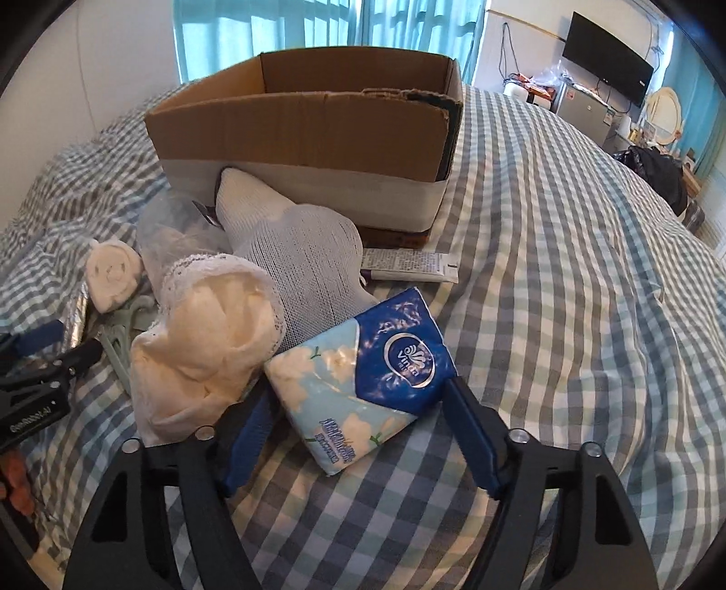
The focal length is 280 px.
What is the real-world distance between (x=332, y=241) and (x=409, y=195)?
5.9 cm

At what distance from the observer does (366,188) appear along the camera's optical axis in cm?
15.2

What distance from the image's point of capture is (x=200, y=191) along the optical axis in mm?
175

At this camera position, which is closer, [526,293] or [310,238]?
[310,238]

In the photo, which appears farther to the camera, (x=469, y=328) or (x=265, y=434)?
(x=469, y=328)

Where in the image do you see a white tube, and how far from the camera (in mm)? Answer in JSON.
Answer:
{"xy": [408, 266], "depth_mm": 166}

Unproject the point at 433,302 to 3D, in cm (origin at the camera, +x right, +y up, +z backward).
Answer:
(4.1, 0.2, -16.0)

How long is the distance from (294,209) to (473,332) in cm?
11.1

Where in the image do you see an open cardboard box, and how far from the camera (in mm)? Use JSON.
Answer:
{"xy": [308, 132], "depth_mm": 125}

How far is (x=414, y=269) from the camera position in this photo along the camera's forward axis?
0.164 metres

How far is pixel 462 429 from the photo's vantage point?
3.46 inches

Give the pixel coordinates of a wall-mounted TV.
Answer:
(608, 59)

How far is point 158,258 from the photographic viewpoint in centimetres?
14.5

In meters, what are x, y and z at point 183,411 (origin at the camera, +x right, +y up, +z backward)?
(-0.061, -0.036, -0.076)

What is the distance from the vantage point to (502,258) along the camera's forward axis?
0.165 meters

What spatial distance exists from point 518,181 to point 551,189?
0.048 meters

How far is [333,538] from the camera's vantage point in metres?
0.081

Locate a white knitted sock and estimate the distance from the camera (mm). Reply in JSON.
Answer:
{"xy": [299, 253], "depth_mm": 118}

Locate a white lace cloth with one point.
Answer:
(209, 336)

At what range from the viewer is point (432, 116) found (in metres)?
0.107

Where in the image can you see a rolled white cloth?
(111,274)

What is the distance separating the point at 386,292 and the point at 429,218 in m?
0.056

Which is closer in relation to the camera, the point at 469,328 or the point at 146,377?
the point at 146,377
